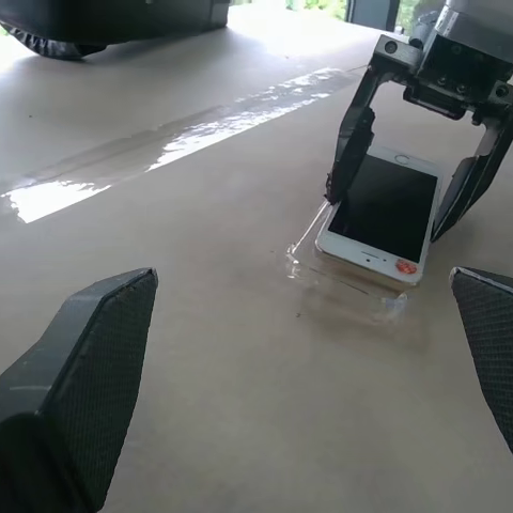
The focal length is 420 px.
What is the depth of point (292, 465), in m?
0.138
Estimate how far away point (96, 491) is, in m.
0.067
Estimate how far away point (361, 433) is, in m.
0.149
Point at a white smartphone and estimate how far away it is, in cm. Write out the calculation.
Location: (378, 229)
Opposite edges: (347, 196), (430, 228)
Size in the image = sqrt((430 - 347)**2 + (228 - 196)**2) = 89 px
True size ~ 5.0 cm
Distance from the camera = focal length * true size / size in the image = 420 * 5.0 / 89 = 23.6 cm
